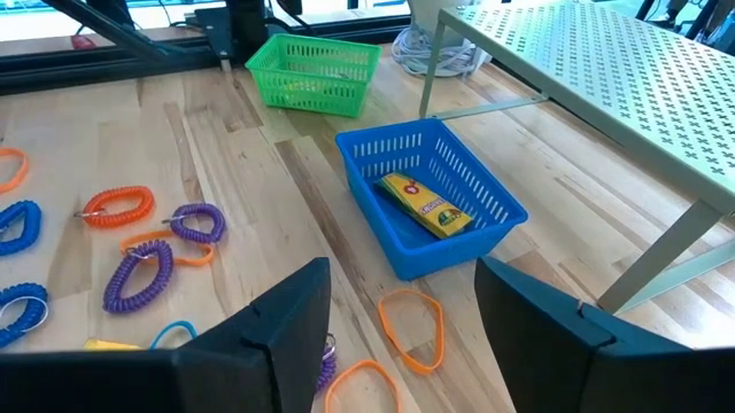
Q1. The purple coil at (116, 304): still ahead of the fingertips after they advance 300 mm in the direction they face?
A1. No.

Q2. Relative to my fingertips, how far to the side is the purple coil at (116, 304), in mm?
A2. 198 mm to the left.

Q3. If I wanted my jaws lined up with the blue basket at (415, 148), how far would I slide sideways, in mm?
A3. 30 mm to the right.

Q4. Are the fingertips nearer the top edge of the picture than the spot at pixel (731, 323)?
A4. Yes.

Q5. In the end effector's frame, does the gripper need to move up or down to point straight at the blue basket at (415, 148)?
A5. Down.

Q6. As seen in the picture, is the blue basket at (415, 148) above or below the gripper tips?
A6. Above.

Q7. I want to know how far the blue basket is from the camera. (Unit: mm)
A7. About 393 mm.

